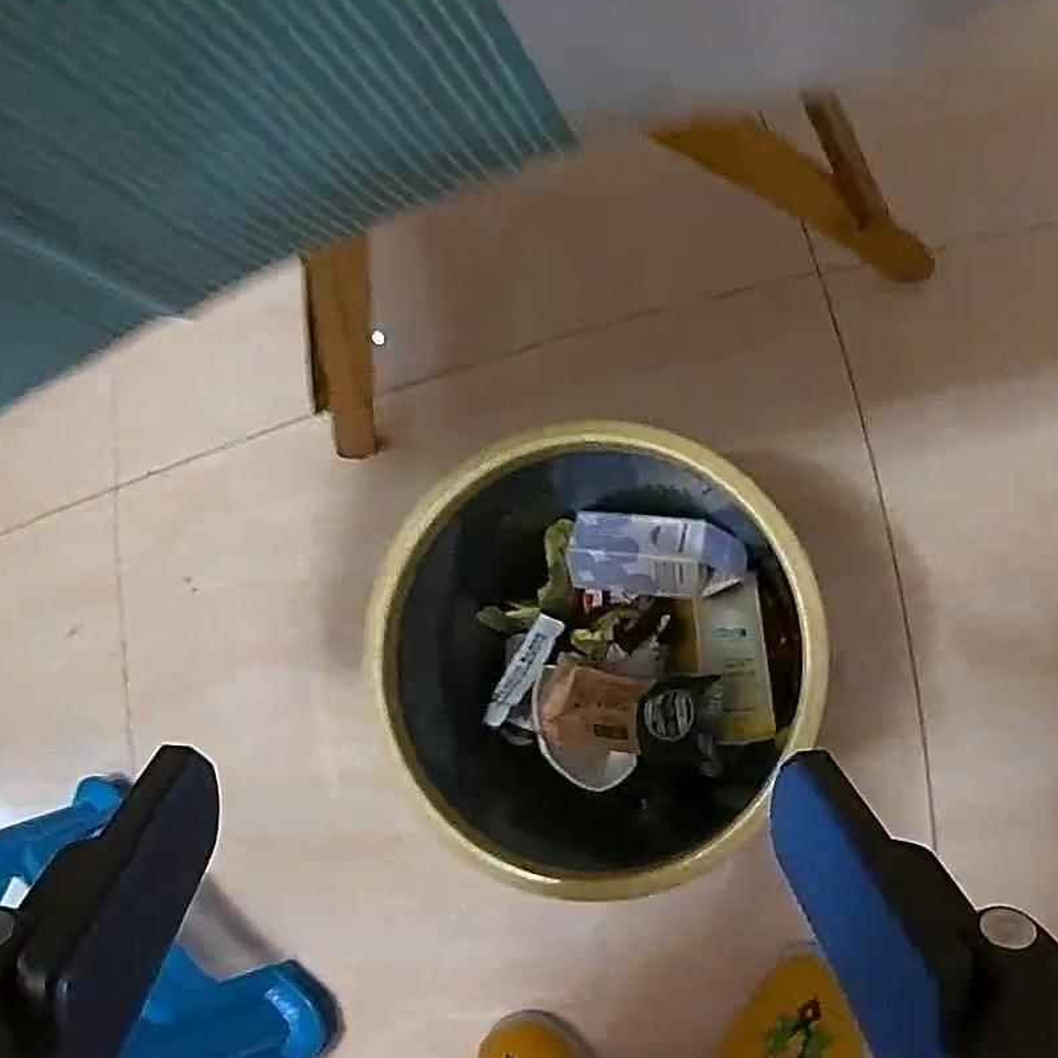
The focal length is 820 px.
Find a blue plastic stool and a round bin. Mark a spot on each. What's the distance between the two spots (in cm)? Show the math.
Blue plastic stool: at (204, 1045), depth ≈ 61.7 cm
Round bin: at (461, 555), depth ≈ 48.9 cm
Difference in the image plane ≈ 51.5 cm
Depth difference = 61.7 − 48.9 = 12.8 cm
Straight-line distance = √(difference in the image plane² + depth difference²) = √(51.5² + 12.8²) = 53.1 cm
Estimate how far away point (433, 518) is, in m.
0.443
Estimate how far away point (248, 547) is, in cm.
80.7
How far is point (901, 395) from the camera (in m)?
0.577
